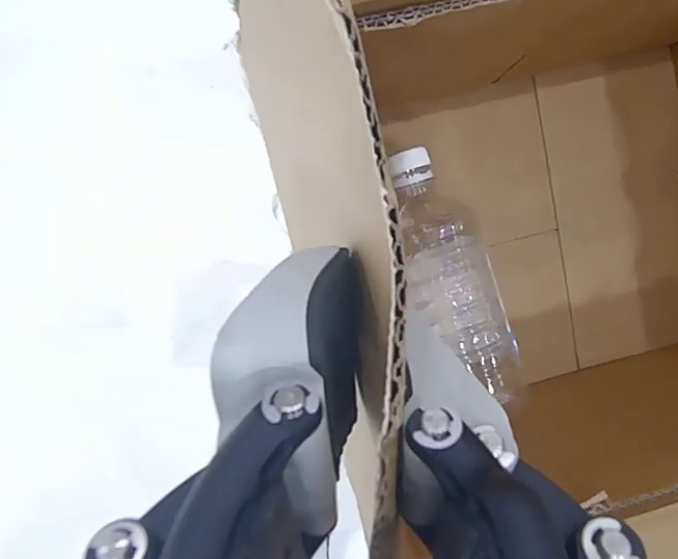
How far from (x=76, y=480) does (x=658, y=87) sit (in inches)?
20.33

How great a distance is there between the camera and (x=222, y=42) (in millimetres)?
339

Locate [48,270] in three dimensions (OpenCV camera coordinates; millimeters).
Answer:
(-199, -6, 348)

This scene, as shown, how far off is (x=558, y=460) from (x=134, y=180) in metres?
0.317

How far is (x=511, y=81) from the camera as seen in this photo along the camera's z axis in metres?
0.342

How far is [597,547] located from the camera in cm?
7.0

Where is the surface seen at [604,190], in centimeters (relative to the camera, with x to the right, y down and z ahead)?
(19.5, -6.6, 35.3)

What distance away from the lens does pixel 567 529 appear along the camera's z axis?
7.5 cm

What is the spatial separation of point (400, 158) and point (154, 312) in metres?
0.201

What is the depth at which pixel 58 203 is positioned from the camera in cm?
34.4

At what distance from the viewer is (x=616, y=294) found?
0.360m

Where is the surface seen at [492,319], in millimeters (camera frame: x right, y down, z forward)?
(111, 29, 351)

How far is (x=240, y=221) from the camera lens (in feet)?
1.157

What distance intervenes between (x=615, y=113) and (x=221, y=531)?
38.6 cm

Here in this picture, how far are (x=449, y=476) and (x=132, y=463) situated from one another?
13.67 inches

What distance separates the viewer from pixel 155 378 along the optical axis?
0.361 metres

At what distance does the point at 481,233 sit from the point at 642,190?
0.129 meters

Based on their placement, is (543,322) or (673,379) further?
(543,322)

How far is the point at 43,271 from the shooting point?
1.144 ft
